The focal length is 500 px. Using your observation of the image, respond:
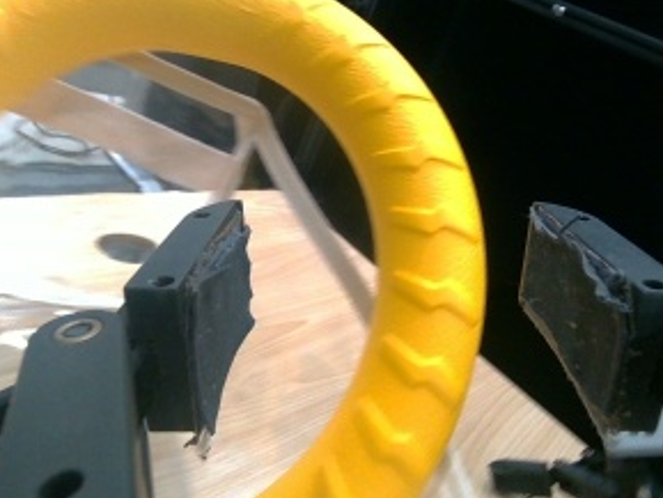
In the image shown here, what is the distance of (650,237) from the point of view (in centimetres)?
99.0

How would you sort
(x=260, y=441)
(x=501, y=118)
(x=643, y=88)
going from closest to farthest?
(x=260, y=441) < (x=643, y=88) < (x=501, y=118)

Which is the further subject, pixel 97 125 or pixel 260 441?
pixel 260 441

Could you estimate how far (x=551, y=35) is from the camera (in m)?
1.074

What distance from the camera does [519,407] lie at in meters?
0.451

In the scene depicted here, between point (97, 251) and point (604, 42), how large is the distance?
1.057 metres

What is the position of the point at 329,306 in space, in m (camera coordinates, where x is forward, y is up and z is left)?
(0.475, -0.054, 0.002)

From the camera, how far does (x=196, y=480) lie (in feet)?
0.917

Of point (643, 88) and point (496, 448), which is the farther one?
point (643, 88)

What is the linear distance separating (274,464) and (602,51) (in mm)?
1072

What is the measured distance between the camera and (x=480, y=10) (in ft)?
3.841

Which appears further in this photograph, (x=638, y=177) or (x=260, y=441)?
(x=638, y=177)

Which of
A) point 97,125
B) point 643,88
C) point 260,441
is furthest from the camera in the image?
point 643,88

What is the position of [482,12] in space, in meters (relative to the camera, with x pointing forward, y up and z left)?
(1.166, 0.566, -0.362)

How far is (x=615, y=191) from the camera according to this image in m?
1.023

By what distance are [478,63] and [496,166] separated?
10.05 inches

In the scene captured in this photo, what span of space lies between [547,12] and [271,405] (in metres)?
1.086

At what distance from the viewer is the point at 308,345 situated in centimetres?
41.8

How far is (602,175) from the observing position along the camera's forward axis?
3.404 ft

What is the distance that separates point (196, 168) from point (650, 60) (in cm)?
103.6

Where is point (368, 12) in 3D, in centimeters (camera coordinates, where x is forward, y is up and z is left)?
(133.0, 63.7, -10.0)

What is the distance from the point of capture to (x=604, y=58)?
3.311ft

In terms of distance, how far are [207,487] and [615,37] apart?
1117mm
